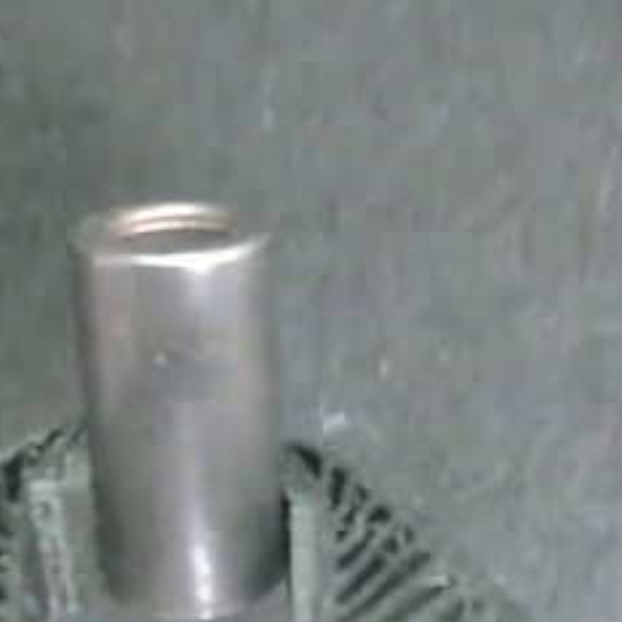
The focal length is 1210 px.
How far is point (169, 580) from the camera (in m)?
0.114
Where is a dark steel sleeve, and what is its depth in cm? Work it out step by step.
Position in the image: (169, 281)
Endpoints: (85, 419), (274, 405)
Apparent size = √((274 − 85)² + (419 − 405)²) = 190 px
Real size ≈ 1.8 cm
Depth = focal length × real size ÷ apparent size = 1210 × 1.8 ÷ 190 = 11.5 cm
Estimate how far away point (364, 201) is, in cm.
15.6
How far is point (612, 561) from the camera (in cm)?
16.0
